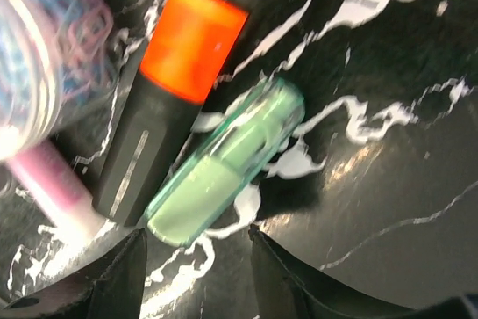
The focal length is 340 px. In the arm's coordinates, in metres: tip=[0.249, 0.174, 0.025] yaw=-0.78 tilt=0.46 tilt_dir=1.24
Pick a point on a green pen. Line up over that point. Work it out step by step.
Green pen: pixel (208, 182)
Spot straight below the gripper: (199, 232)
Error right in the image ≈ 0.004 m
Error up in the image ≈ 0.025 m
Image right, in the arm's axes = (cos(yaw), sin(yaw)) = (cos(-0.78), sin(-0.78)) = (0.711, -0.703)
Image up, in the arm's axes = (-sin(yaw), cos(yaw)) = (0.703, 0.711)
Move = error right × image right + error up × image up = 0.004 × (0.711, -0.703) + 0.025 × (0.703, 0.711) = (0.020, 0.015) m
New position = tip + move = (0.249, 0.174) + (0.020, 0.015) = (0.269, 0.189) m
Length of the move = √(0.020² + 0.015²) = 0.025 m
Already lined up (within 0.02 m)? 0.025 ≥ 0.02, so no
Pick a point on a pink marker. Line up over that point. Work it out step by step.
Pink marker: pixel (40, 168)
Spot straight below the gripper: (199, 232)
Error right in the image ≈ -0.069 m
Error up in the image ≈ 0.029 m
Image right, in the arm's axes = (cos(yaw), sin(yaw)) = (cos(-0.78), sin(-0.78)) = (0.711, -0.703)
Image up, in the arm's axes = (-sin(yaw), cos(yaw)) = (0.703, 0.711)
Move = error right × image right + error up × image up = -0.069 × (0.711, -0.703) + 0.029 × (0.703, 0.711) = (-0.029, 0.069) m
New position = tip + move = (0.249, 0.174) + (-0.029, 0.069) = (0.220, 0.243) m
Length of the move = √((-0.029)² + 0.069²) = 0.075 m
Already lined up (within 0.02 m)? 0.075 ≥ 0.02, so no
